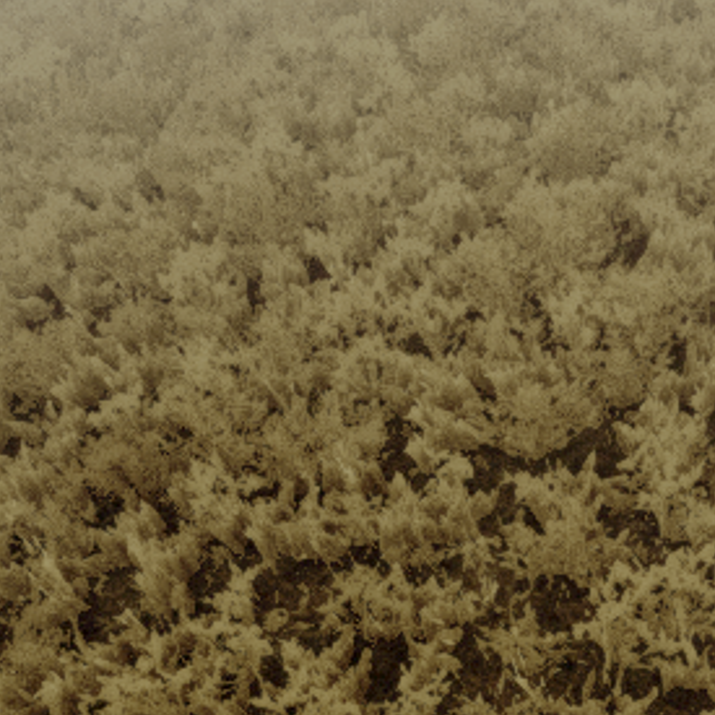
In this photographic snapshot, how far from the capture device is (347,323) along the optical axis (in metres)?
5.95

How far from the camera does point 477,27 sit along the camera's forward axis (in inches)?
343

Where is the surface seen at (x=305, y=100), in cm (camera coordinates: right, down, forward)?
(-49, -256, 897)

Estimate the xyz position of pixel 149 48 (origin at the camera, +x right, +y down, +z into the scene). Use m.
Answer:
(-2.30, -3.39, 10.08)

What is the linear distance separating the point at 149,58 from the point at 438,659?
7.83m

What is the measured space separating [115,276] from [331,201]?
1933 millimetres

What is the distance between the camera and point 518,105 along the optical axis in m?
8.22

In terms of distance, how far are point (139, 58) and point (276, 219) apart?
152 inches

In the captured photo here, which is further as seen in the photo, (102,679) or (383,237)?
(383,237)

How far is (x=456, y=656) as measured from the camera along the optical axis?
4401 millimetres

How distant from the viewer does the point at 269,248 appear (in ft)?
22.7

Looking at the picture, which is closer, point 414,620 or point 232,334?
point 414,620

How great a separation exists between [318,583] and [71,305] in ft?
12.3

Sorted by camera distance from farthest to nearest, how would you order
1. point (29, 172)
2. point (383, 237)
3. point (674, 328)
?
point (29, 172) > point (383, 237) > point (674, 328)

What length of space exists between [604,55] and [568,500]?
16.9ft

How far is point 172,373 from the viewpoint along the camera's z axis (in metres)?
6.35

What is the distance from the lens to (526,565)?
471 cm

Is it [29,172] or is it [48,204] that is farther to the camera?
[29,172]

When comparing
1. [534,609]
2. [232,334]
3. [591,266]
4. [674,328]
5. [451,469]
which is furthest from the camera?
[232,334]

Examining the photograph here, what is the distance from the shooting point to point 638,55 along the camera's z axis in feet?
26.7

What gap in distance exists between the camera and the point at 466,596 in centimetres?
452

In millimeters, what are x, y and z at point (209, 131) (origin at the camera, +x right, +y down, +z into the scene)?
(-1396, -2114, 8491)

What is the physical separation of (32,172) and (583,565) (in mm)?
6968
